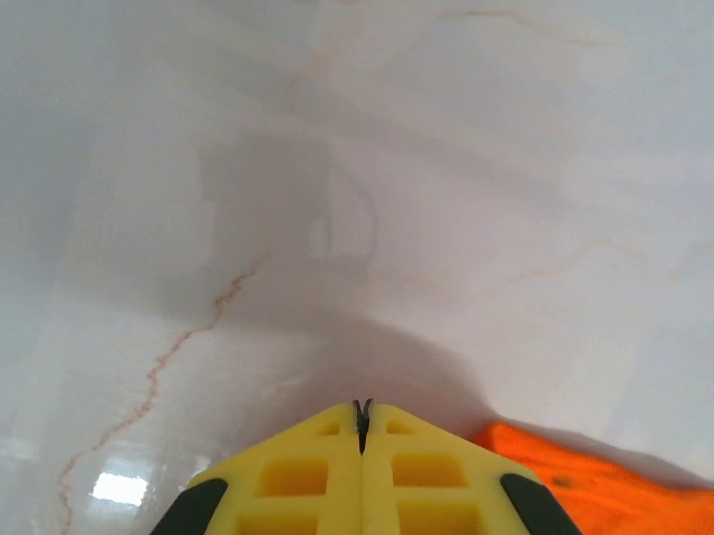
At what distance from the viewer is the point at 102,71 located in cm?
9.3

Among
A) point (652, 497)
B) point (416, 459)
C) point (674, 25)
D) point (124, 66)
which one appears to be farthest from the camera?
point (652, 497)

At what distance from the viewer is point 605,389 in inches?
5.26

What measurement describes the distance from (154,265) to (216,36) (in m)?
0.054

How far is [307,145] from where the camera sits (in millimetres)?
104

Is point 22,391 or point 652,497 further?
point 652,497

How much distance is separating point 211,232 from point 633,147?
115mm

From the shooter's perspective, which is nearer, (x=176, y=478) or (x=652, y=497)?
(x=176, y=478)

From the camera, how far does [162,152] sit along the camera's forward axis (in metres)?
0.098

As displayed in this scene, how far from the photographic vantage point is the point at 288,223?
0.348 feet

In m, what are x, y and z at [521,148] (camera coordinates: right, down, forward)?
(0.043, -0.031, 0.114)

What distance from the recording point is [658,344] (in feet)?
0.442

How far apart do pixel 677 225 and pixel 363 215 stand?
9.5 cm

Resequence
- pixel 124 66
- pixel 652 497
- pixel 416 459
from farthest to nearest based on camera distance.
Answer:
1. pixel 652 497
2. pixel 124 66
3. pixel 416 459

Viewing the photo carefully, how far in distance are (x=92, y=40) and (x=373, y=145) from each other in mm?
64

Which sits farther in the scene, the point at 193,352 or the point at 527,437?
the point at 527,437

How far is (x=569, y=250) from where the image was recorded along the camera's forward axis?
0.122 meters

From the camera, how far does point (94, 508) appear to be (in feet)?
0.359

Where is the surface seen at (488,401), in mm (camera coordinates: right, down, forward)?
(38, 39, 126)

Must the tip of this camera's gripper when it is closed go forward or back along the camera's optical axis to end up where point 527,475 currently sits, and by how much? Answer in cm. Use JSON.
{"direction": "back", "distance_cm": 2.9}

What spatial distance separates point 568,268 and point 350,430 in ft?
0.265

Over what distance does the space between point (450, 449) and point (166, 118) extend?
8.9cm

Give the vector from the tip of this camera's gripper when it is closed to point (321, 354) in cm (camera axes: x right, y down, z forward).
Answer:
(-1.1, -1.2, 2.0)

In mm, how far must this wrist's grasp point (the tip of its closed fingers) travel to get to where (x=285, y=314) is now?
34

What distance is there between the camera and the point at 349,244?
0.361 feet

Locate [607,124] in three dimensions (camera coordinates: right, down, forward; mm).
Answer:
(67, -39, 117)

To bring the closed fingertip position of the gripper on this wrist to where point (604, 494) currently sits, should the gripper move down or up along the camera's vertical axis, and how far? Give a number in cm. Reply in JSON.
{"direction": "down", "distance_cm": 3.8}
